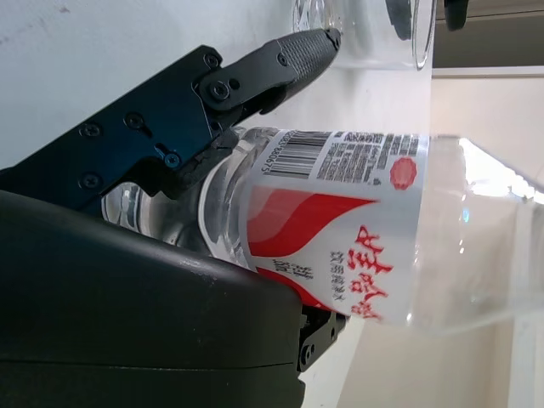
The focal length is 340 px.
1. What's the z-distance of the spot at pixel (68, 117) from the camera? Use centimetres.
Approx. 11.8 cm
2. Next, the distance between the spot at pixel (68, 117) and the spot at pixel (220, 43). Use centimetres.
Approx. 8.8 cm
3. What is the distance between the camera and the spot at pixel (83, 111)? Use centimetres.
Approx. 12.1 cm
